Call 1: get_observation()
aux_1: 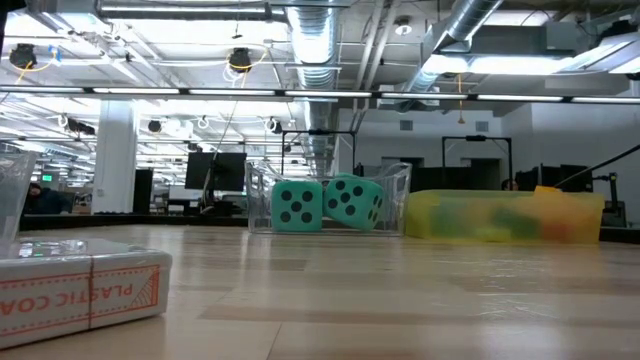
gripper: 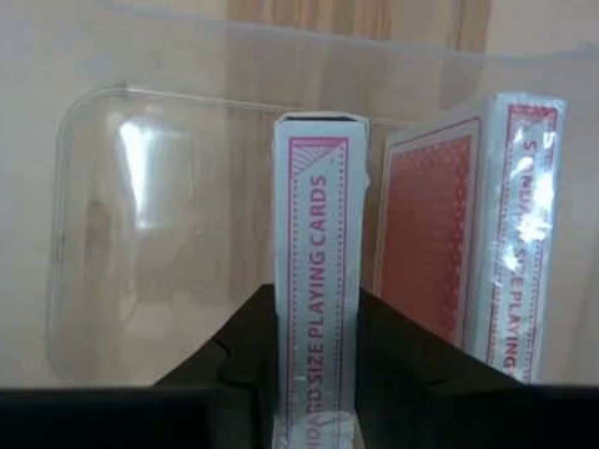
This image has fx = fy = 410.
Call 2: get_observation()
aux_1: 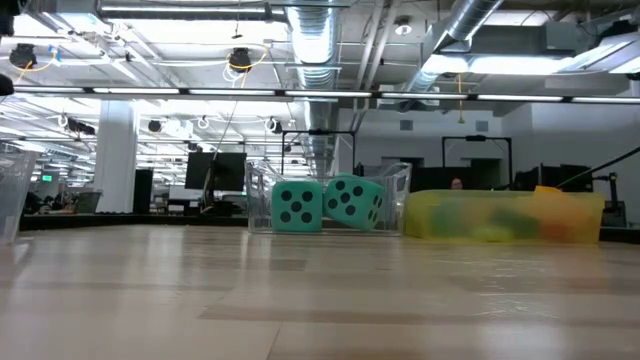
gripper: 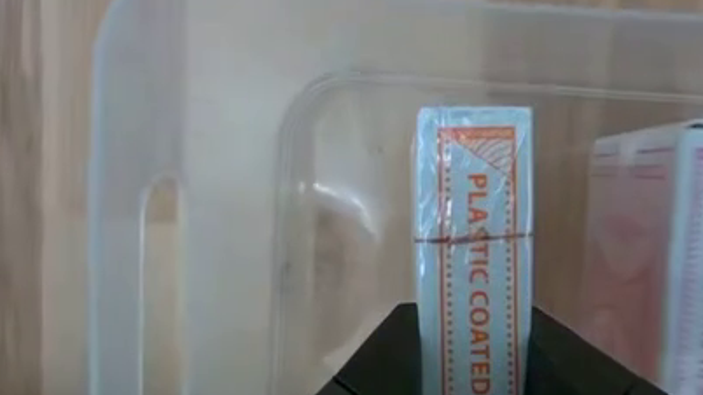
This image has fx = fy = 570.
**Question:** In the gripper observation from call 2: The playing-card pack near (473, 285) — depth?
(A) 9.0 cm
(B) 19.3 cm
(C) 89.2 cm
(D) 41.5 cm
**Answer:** A

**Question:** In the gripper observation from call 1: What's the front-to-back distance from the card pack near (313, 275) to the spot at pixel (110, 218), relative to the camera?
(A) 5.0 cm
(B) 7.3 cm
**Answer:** B

